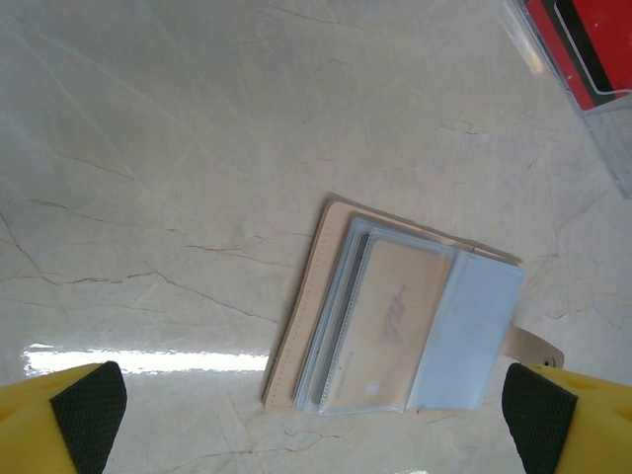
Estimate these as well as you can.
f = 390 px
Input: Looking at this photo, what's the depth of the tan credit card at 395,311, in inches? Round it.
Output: 8
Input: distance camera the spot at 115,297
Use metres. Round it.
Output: 0.14
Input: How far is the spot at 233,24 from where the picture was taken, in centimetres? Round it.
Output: 14
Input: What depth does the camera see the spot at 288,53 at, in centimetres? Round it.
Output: 15
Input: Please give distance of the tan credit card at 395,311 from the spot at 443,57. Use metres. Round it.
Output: 0.13
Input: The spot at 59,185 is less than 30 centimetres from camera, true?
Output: Yes
